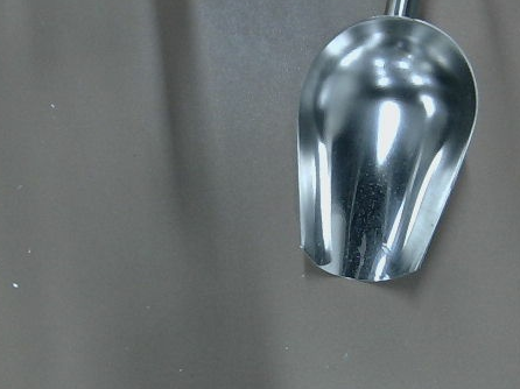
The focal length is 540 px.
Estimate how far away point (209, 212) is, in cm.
33.9
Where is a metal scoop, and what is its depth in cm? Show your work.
Position in the image: (388, 91)
Edge pixels: (387, 7), (387, 278)
Size in pixels = 278 - 7 = 271 px
True size: about 15.4 cm
Distance = focal length * true size / size in pixels = 540 * 15.4 / 271 = 30.7 cm
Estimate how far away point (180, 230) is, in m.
0.340
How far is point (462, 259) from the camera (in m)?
0.324
